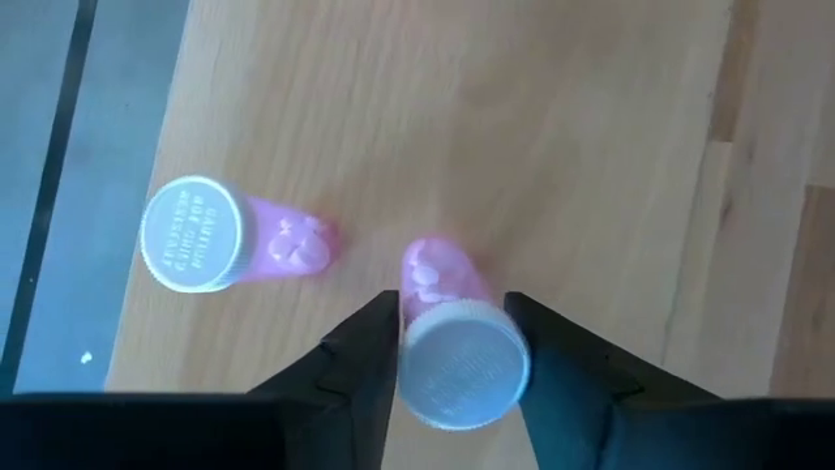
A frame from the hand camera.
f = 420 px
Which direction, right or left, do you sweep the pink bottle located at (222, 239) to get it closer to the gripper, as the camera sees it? Right
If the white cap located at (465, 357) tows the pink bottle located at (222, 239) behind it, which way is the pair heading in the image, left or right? Right
